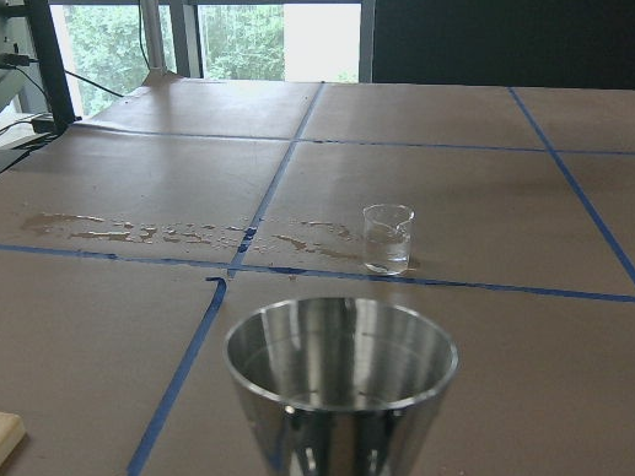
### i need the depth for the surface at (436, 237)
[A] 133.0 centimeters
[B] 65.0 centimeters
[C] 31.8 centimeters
[B] 65.0 centimeters

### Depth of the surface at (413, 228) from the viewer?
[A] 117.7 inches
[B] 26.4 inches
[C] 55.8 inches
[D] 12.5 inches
[B] 26.4 inches

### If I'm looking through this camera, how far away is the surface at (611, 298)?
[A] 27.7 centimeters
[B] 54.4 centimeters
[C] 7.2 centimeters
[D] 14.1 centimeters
[B] 54.4 centimeters

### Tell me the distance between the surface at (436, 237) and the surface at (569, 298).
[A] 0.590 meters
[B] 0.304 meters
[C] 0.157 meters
[C] 0.157 meters

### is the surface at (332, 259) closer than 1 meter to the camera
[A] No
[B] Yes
[B] Yes

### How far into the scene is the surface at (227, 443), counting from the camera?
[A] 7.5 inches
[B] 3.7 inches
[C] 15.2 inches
[C] 15.2 inches

